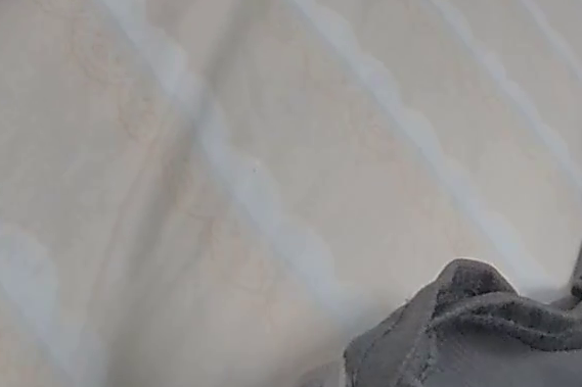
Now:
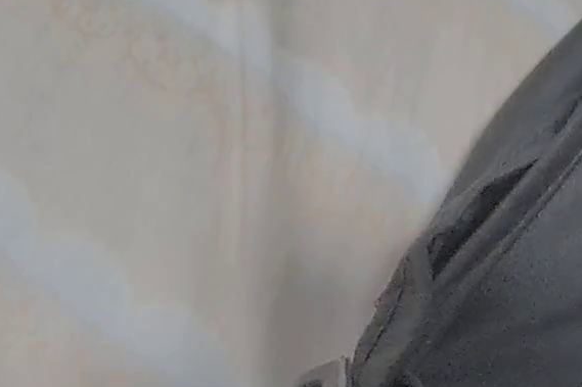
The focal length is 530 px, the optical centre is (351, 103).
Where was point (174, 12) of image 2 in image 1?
[18, 308]
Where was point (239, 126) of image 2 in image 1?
out of view
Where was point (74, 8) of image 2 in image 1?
out of view
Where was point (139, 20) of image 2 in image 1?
out of view
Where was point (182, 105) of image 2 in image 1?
out of view
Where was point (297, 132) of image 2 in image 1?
out of view
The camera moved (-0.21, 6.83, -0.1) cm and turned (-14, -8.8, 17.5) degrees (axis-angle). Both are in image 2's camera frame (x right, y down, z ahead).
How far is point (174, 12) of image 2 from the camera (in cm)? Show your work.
In image 1: (18, 308)
Lens distortion: too large to triangulate
Depth by eye ≈ 14.3 cm
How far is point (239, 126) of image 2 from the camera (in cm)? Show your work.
In image 1: out of view, so can't triangulate
Depth by eye ≈ 13.5 cm
